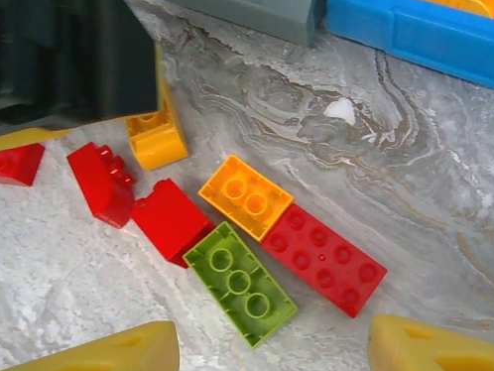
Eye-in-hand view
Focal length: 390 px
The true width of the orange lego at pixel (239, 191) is 3 centimetres.
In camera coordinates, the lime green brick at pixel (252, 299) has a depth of 21 centimetres.
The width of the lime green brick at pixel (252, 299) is 3 centimetres.
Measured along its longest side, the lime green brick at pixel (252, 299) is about 6 centimetres.
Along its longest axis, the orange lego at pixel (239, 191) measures 5 centimetres.
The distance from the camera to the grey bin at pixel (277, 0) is 23 centimetres.
